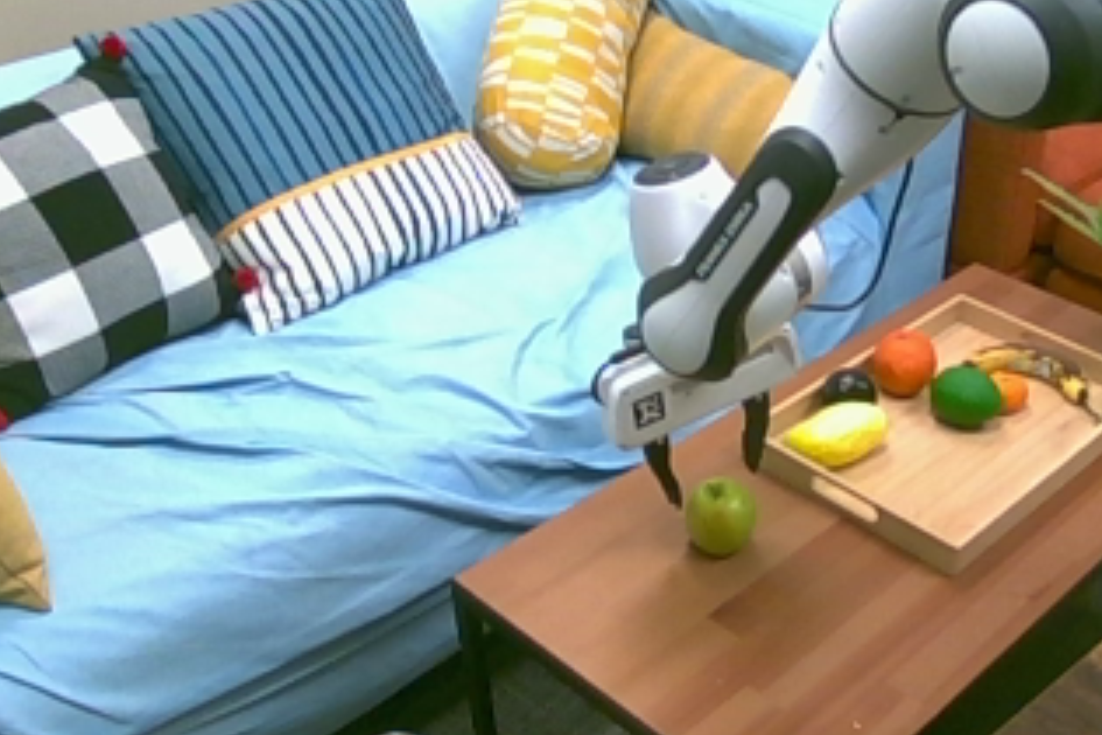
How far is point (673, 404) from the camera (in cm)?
128.0
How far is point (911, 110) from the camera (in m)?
0.951
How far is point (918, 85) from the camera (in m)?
0.928
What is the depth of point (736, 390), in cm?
131.1
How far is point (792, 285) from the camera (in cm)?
113.4
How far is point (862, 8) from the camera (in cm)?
92.7
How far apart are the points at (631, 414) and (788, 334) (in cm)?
16.8
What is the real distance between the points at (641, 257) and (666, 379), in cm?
12.4
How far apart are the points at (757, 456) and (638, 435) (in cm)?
15.0
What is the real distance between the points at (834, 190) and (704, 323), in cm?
15.7
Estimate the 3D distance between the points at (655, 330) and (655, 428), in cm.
19.8
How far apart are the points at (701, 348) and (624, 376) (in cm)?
18.0
